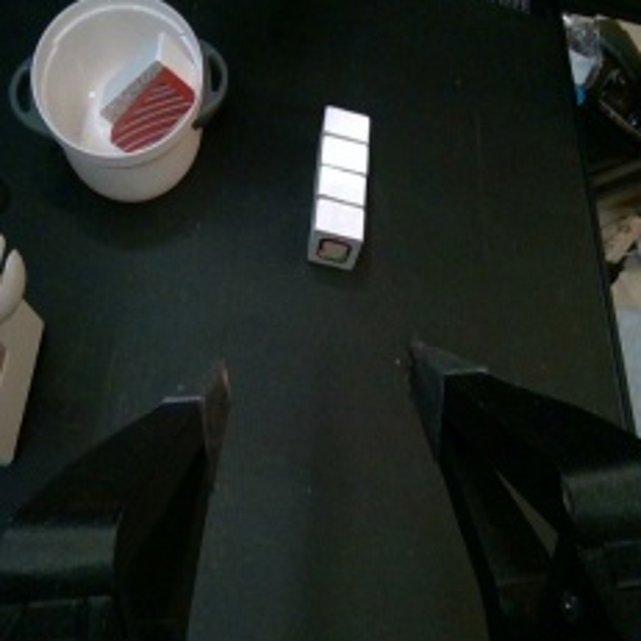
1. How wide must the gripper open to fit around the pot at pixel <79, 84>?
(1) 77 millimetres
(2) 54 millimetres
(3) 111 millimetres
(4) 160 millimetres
(3)
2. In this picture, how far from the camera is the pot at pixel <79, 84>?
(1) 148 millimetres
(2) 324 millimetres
(2)
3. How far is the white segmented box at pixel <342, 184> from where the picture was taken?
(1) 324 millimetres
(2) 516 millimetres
(1)
